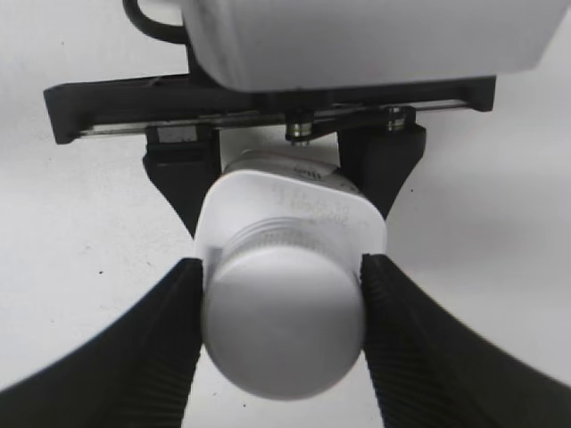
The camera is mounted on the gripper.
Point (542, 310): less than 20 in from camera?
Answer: Yep
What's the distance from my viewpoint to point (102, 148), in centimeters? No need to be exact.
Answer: About 22 cm
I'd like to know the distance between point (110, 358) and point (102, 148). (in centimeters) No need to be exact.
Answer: About 17 cm
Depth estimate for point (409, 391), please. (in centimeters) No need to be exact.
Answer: About 8 cm
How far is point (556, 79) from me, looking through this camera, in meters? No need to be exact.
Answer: About 0.22 m
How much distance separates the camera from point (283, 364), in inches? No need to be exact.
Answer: About 4 in
